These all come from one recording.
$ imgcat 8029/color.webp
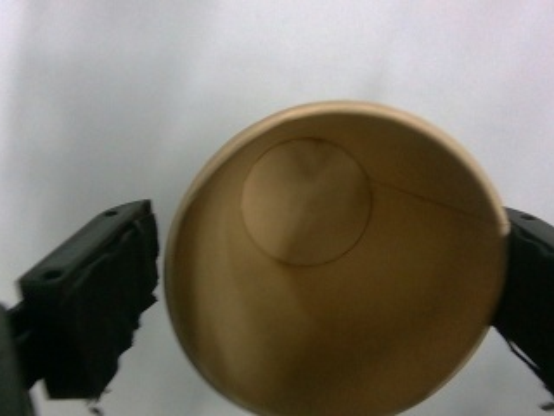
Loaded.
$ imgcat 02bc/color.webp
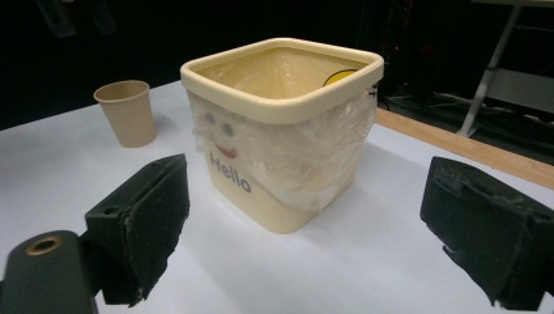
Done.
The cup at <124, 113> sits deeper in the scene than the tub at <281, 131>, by 18 cm.
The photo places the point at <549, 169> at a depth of 39 cm.
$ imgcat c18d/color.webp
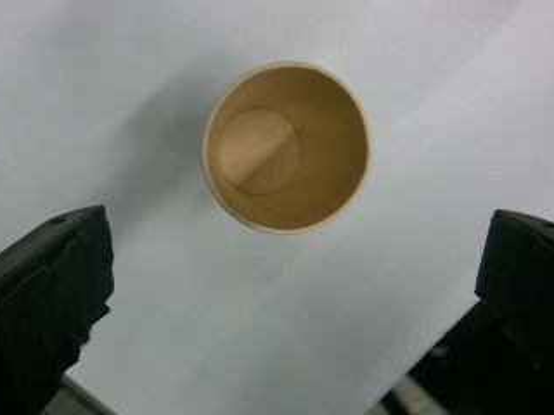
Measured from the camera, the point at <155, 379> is 24 cm away.
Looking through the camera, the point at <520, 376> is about 33 cm away.
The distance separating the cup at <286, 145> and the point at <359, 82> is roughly 6 cm.
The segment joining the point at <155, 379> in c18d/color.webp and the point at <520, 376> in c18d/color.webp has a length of 30 cm.
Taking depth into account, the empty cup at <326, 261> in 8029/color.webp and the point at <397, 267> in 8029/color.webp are 5 cm apart.
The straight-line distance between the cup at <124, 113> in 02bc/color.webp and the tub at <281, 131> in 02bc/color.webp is 28 cm.
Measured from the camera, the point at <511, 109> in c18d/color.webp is 27 cm away.
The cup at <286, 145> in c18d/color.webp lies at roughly 24 cm from the camera.
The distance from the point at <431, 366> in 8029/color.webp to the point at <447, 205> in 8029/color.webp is 4 cm.
